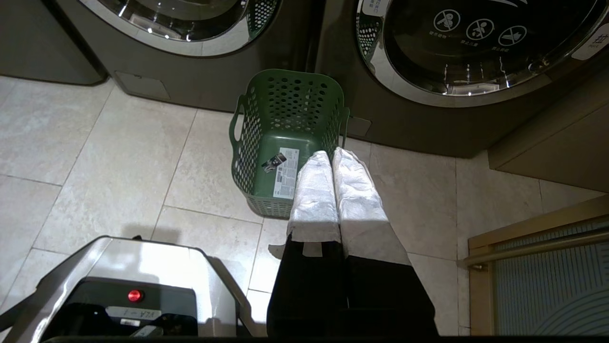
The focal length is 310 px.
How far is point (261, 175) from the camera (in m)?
1.104
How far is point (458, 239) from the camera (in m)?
1.082
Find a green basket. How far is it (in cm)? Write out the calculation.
Position in the image: (292, 100)
Opposite edges: (241, 191), (322, 75)
Span in pixels = sqrt((322 - 241)**2 + (191 - 75)**2) = 141 px
Real span ~ 41.8 cm
Distance = focal length * real span / span in pixels = 310 * 41.8 / 141 = 91.9 cm
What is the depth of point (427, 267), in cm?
103.6
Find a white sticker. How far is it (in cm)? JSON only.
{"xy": [288, 167], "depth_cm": 112.6}
